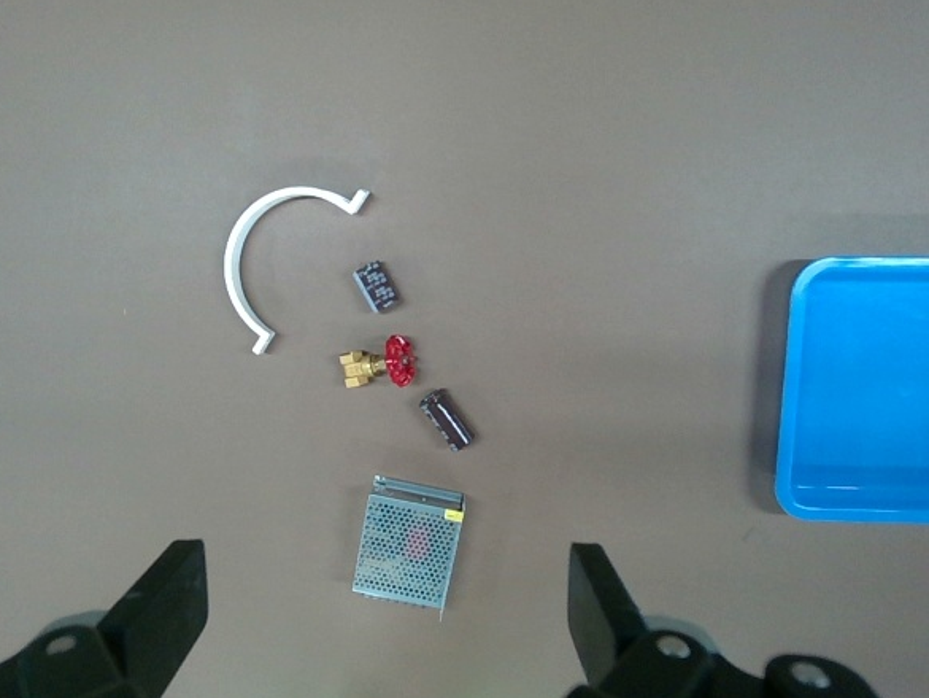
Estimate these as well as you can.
From the end effector fingertips to the red valve at [400, 360] it is 44.0 centimetres.
